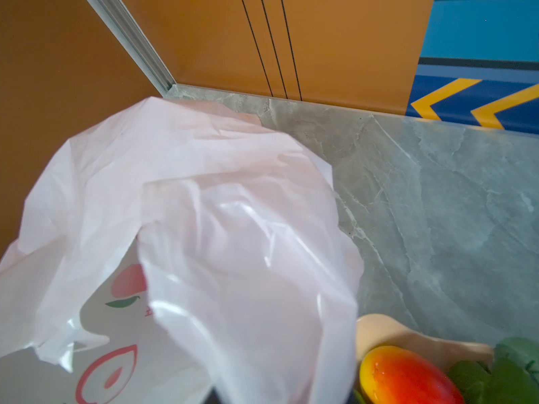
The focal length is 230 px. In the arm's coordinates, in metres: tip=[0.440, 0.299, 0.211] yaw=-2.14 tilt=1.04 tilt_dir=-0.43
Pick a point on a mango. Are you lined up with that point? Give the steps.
Mango: at (406, 378)
Where the gripper would land if lowered vertically: (324, 338)
Gap right in the image ~ 0.061 m
Gap up in the image ~ -0.025 m
Image right, in the arm's axes = (cos(yaw), sin(yaw)) = (cos(-2.14), sin(-2.14)) = (-0.539, -0.842)
Image up, in the arm's axes = (-sin(yaw), cos(yaw)) = (0.842, -0.539)
Move = gap right * image right + gap up * image up = 0.061 * (-0.539, -0.842) + (-0.025) * (0.842, -0.539) = (-0.054, -0.038) m
New position = tip + move = (0.440, 0.299) + (-0.054, -0.038) = (0.386, 0.261) m
Distance to move = sqrt((-0.054)**2 + (-0.038)**2) = 0.066 m
Lined up (within 0.02 m)? 0.066 >= 0.02, so no
